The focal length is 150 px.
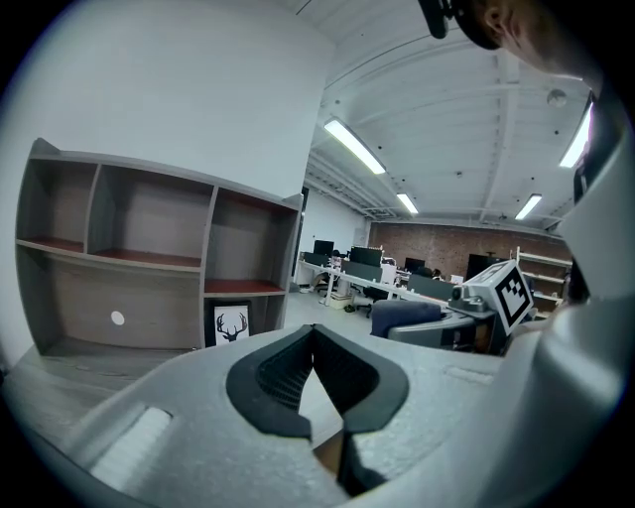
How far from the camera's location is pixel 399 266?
5026 millimetres

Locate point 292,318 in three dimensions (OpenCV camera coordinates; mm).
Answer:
(-386, 1096, 2289)

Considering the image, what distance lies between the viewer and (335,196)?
417.4cm

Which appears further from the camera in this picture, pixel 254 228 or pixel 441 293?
pixel 441 293

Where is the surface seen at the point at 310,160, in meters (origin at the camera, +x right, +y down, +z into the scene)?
(-0.115, -1.741, 2.604)

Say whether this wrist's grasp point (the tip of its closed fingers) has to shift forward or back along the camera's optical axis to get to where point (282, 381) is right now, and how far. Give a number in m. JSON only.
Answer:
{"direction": "back", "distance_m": 0.041}

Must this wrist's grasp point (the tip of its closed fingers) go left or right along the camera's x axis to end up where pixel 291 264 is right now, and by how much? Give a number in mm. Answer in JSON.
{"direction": "left", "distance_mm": 90}

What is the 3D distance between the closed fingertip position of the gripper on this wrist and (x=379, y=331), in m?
0.10

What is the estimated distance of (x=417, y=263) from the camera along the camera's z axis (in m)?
4.25

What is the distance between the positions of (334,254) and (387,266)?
1717 millimetres

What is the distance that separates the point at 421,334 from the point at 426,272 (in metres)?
3.52

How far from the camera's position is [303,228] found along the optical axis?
12.954 feet

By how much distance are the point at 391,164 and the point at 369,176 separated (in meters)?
0.64

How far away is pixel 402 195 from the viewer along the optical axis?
9.696 ft

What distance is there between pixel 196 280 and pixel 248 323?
0.816 ft

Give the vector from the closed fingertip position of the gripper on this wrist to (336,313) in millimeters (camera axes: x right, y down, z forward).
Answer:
(398, 1157, 2689)

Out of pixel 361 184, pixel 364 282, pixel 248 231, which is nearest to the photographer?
pixel 248 231

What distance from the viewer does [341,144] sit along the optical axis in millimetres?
2210

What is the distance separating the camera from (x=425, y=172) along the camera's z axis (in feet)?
7.81

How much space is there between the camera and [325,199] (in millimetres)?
4309

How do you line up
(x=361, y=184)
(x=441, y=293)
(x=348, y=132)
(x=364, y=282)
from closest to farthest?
(x=348, y=132) → (x=441, y=293) → (x=364, y=282) → (x=361, y=184)

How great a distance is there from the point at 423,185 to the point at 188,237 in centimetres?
404.6

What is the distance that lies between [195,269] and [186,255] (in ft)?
0.43

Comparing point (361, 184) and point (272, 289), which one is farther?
point (361, 184)

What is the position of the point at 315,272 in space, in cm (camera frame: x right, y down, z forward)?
(-3.0, 58.1, 411.2)

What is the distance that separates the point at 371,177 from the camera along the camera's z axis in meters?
3.10

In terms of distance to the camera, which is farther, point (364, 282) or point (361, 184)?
point (361, 184)
